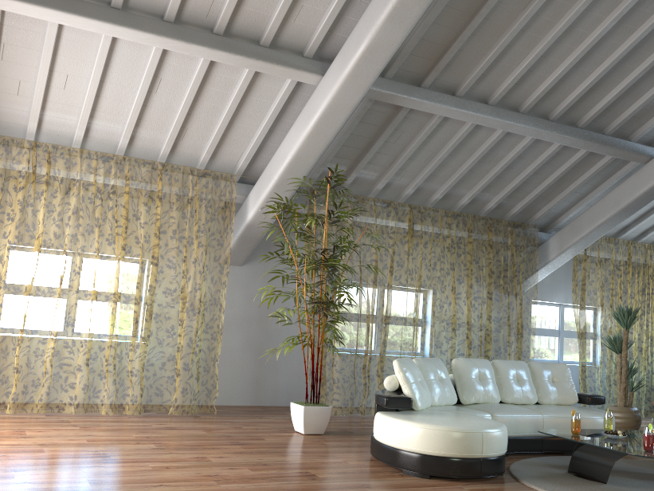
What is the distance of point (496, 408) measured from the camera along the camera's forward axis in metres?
6.27

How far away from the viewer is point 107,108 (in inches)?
266

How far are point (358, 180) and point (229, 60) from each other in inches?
107

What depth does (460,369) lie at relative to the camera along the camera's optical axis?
657 cm

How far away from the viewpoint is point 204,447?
18.3ft

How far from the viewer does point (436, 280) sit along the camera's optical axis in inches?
529

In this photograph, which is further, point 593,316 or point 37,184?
point 593,316

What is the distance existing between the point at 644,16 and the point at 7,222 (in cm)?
1186

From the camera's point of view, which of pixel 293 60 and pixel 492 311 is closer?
pixel 293 60

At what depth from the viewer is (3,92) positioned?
641 cm

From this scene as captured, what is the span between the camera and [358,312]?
12.3 m

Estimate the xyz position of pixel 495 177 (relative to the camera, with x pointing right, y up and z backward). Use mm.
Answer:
(2090, 843, -8690)

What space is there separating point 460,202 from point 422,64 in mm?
2654

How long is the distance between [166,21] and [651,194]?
19.5 ft

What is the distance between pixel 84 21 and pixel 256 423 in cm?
403

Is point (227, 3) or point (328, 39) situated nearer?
point (227, 3)

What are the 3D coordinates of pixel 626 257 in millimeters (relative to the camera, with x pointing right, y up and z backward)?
(6910, -284, -16194)

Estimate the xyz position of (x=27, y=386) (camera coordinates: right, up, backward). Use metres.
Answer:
(-5.35, -2.51, -12.76)

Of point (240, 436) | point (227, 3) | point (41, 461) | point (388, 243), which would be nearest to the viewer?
point (41, 461)

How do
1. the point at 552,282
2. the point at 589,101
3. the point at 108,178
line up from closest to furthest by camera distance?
the point at 589,101, the point at 552,282, the point at 108,178

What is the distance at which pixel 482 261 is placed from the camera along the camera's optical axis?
46.3 feet

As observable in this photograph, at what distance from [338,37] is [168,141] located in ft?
6.80

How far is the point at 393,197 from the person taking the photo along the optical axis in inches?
345
